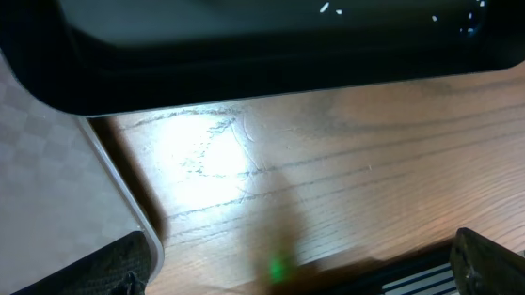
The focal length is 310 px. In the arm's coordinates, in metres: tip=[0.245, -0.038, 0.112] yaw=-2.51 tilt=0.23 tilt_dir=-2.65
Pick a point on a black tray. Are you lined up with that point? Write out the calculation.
Black tray: at (120, 43)
Spot straight below the gripper: (253, 114)
Offset right in the image ≈ -0.071 m
Offset up in the image ≈ 0.049 m
Image right, in the arm's axes = (cos(yaw), sin(yaw)) = (cos(-2.51), sin(-2.51)) = (-0.807, -0.590)
Image up, in the arm's axes = (-sin(yaw), cos(yaw)) = (0.590, -0.807)
Move = offset right * image right + offset up * image up = -0.071 * (-0.807, -0.590) + 0.049 * (0.590, -0.807) = (0.086, 0.002) m
New position = tip + move = (0.245, -0.038) + (0.086, 0.002) = (0.331, -0.036) m
Distance to move = sqrt(0.086^2 + 0.002^2) = 0.086 m
Lined up (within 0.02 m)? 0.086 >= 0.02, so no
